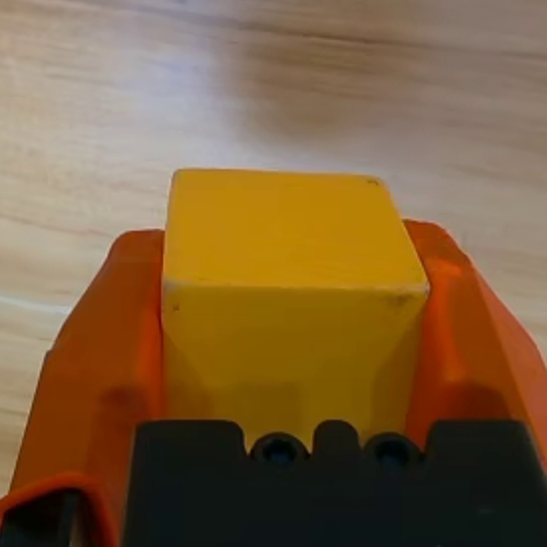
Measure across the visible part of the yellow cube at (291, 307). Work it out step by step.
Real size ~ 3.8 cm
Edges: (164, 303), (420, 313)
Apparent size = sqrt((420 - 164)**2 + (313 - 303)**2) = 256 px
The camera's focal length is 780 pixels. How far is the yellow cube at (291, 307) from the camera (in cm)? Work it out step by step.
Distance from the camera = focal length * real size / apparent size = 780 * 3.8 / 256 = 11.6 cm
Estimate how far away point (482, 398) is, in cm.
10.0
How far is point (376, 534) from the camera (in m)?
0.070
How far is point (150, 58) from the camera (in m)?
0.209
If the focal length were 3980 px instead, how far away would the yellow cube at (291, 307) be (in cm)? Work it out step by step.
Distance from the camera = focal length * real size / apparent size = 3980 * 3.8 / 256 = 59.1 cm
